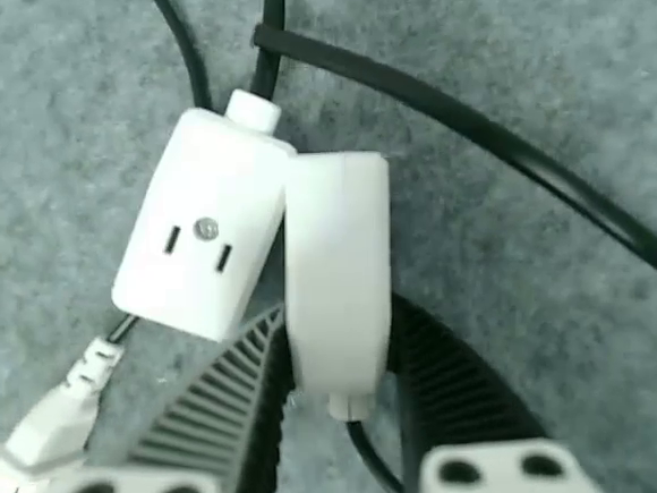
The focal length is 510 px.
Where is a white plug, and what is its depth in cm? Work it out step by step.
Location: (212, 210)
Opposite edges: (171, 325), (253, 96)
Size in pixels = √((253 − 171)² + (325 − 96)²) = 243 px
Real size ≈ 5.3 cm
Depth = focal length × real size ÷ size in pixels = 510 × 5.3 ÷ 243 = 11.1 cm
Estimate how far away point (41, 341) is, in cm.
15.0
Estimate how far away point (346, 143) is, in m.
0.133
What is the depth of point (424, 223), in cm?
12.9
